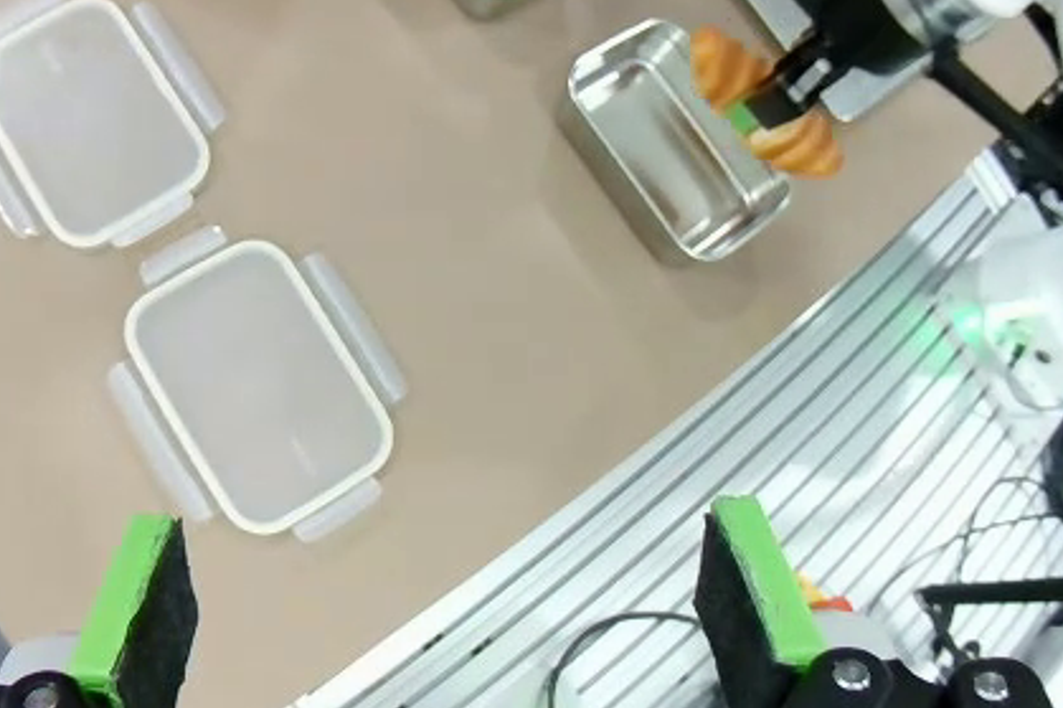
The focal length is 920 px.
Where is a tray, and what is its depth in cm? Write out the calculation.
Pixel: (676, 166)
Edge pixels: (600, 46), (738, 247)
Apparent span = √((738 − 600)² + (247 − 46)²) = 244 px
Physical span ≈ 19.4 cm
Distance = focal length × physical span / apparent span = 920 × 19.4 / 244 = 73.1 cm
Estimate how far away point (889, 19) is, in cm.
47.6
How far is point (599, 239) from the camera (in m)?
0.712
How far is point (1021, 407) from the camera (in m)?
0.919
